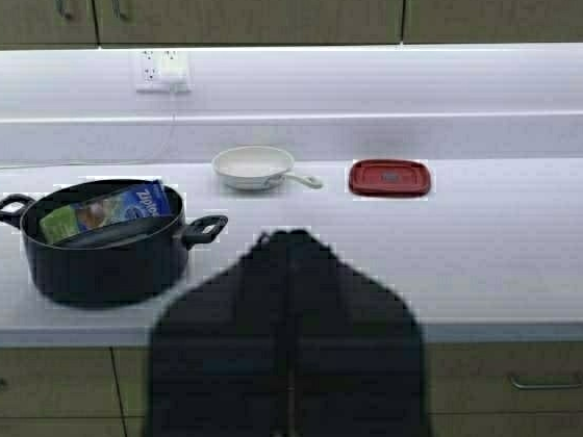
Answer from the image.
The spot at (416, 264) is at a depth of 960 millimetres.
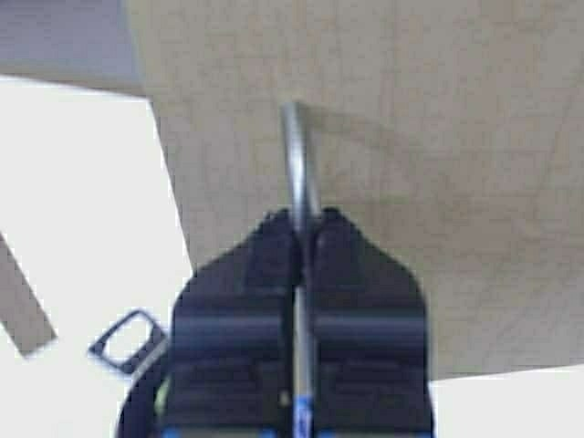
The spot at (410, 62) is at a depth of 175 millimetres.
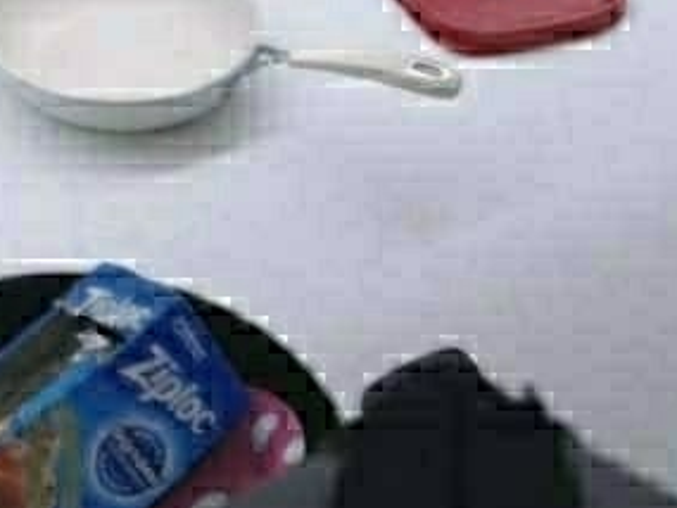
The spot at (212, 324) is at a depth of 633 millimetres.
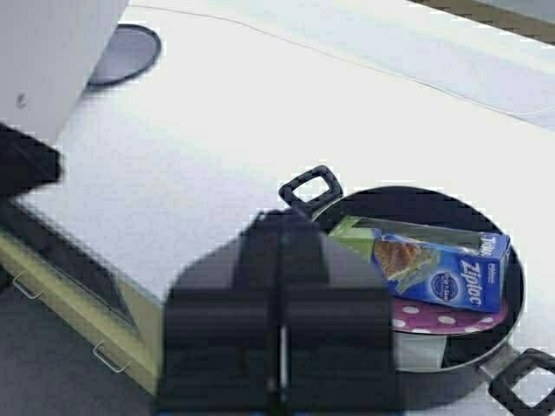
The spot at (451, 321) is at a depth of 542 millimetres.
